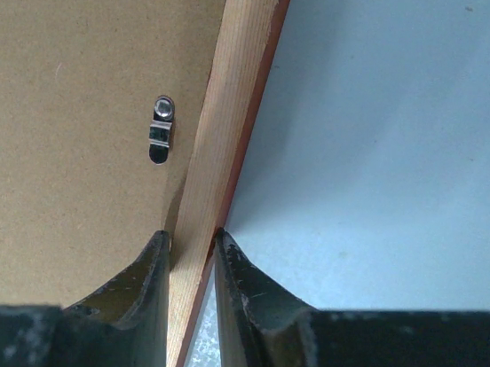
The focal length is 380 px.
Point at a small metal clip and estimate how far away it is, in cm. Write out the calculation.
Pixel: (162, 125)
Endpoints: (156, 163), (165, 96)
Size in pixels = √((165 - 156)² + (163 - 96)²) = 68 px
Physical size ≈ 2.7 cm
Distance from the camera = focal length · physical size / size in pixels = 380 · 2.7 / 68 = 15.1 cm
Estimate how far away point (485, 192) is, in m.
0.118
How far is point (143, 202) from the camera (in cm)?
16.6
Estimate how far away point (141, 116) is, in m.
0.152
